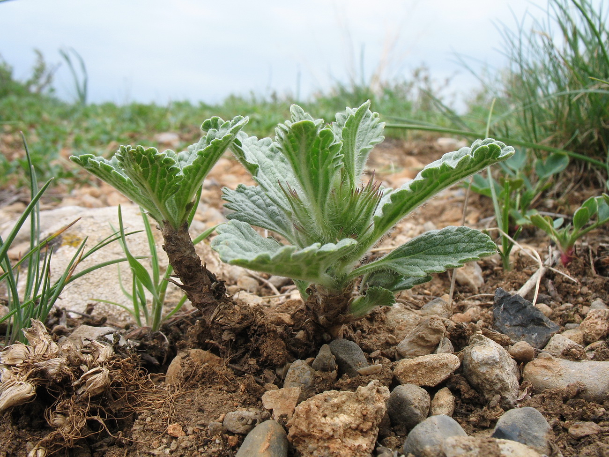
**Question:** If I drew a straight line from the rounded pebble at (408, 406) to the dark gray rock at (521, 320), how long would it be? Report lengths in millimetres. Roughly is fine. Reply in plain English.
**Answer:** roughly 78 millimeters

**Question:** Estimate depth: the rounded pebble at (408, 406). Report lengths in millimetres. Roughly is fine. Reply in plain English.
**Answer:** Around 225 millimeters.

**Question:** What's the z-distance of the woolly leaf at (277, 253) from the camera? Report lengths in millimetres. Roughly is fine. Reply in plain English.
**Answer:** About 196 millimeters from the camera.

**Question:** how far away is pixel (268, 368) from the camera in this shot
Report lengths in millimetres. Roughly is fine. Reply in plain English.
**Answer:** About 257 millimeters.

